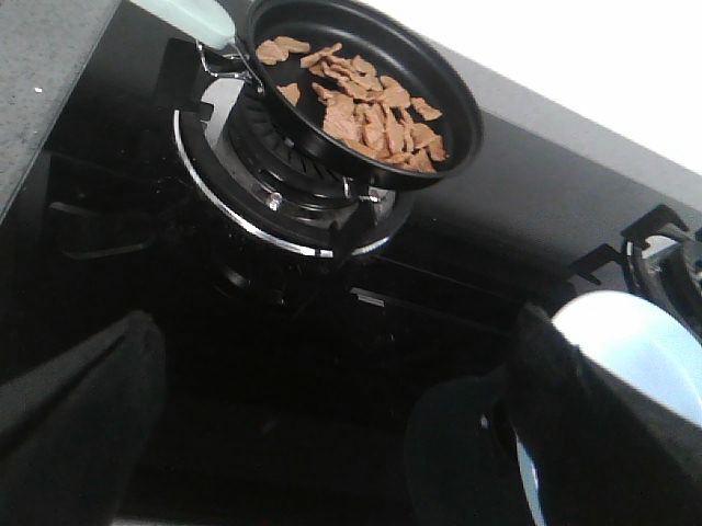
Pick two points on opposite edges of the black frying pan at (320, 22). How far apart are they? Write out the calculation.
Real size ≈ 15.5 cm
Edge pixels: (245, 19), (469, 163)
Size in pixels = √((469 - 245)² + (163 - 19)²) = 266 px
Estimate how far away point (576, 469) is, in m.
0.084
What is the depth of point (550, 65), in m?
0.635
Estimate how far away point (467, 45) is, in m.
0.615
